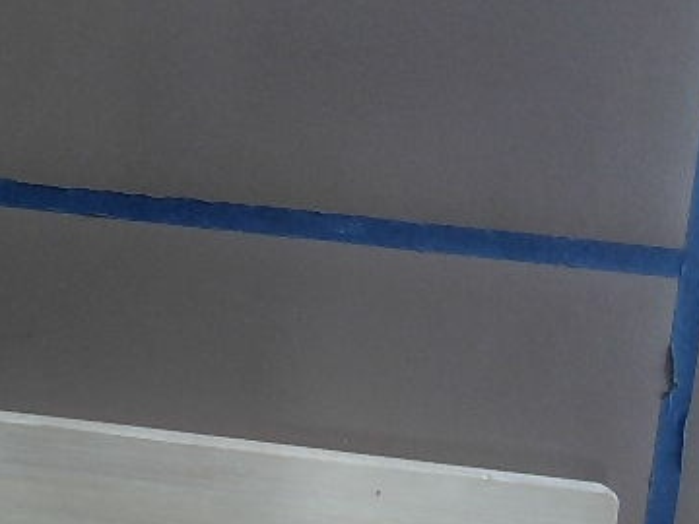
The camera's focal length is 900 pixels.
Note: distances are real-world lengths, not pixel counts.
The distance from pixel (55, 94) to pixel (301, 458) is 15.8 cm.
The real-world distance between pixel (459, 101) and pixel (270, 301) is approximately 9.7 cm.
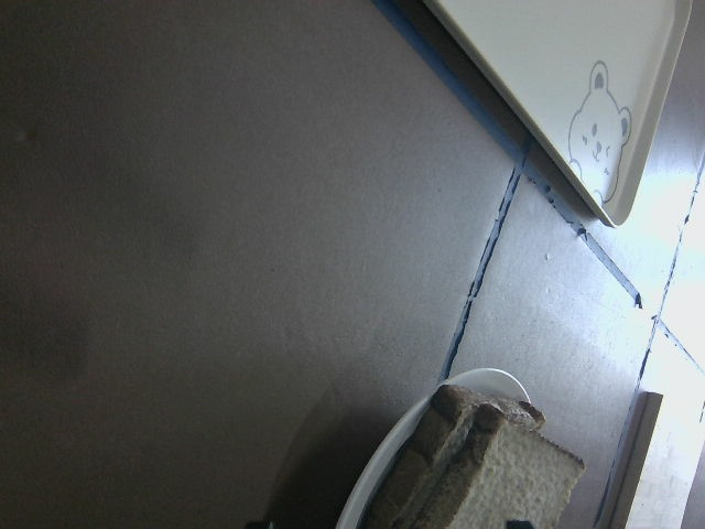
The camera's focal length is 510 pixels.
The distance from pixel (62, 71) to pixel (351, 322) is 16.3 cm.
The real-world distance between pixel (324, 122) and pixel (41, 92) is approximately 11.1 cm.
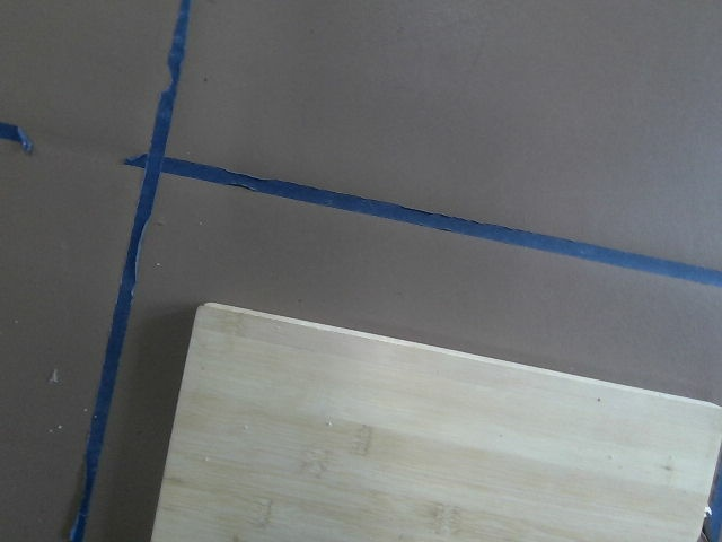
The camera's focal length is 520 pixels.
The distance from pixel (493, 104) to pixel (141, 43) is 22.8 cm.
The real-world distance between pixel (490, 176) and pixel (260, 488) is approximately 24.3 cm.
